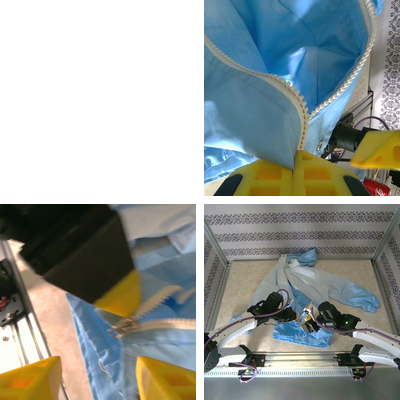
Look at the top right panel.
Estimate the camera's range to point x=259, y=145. 7.5 centimeters.
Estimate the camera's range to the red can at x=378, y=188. 69.0 centimeters.
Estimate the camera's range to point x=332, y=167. 7.1 centimeters.
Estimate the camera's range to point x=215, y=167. 19.8 centimeters.
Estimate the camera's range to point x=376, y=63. 64.2 centimeters.
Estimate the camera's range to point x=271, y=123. 7.7 centimeters.
